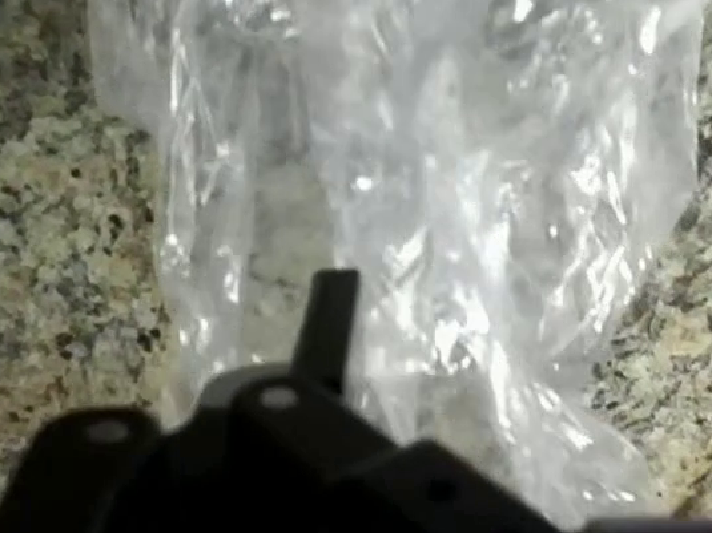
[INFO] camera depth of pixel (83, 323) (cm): 34.7
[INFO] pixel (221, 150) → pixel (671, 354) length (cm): 18.8
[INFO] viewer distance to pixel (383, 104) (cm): 30.1
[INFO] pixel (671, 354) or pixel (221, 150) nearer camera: pixel (221, 150)
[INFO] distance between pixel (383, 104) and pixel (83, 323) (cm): 13.2
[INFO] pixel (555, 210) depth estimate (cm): 32.3
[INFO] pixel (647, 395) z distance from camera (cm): 38.1
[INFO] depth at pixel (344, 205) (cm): 31.8
